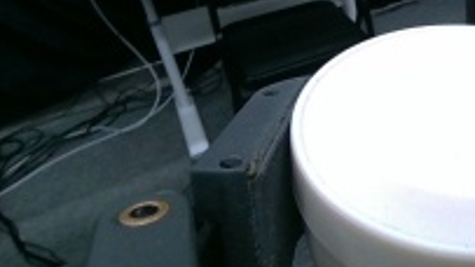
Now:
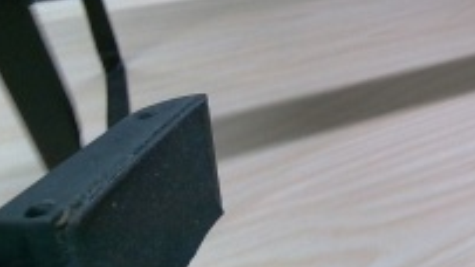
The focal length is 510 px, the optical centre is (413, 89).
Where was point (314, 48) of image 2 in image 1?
out of view
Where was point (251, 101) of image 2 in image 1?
out of view
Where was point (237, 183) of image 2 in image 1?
out of view
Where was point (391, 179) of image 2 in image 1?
out of view
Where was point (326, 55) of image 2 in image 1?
out of view
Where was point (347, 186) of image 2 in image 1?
out of view
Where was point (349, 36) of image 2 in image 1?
out of view
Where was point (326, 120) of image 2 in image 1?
out of view
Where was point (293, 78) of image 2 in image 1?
out of view
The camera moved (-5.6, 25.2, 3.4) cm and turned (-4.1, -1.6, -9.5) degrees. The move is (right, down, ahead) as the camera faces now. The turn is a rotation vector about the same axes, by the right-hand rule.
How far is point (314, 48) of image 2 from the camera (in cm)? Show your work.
In image 1: out of view, so can't triangulate
Depth by eye ≈ 39.5 cm
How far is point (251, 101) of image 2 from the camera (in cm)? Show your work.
In image 1: out of view, so can't triangulate
Depth by eye ≈ 33.7 cm
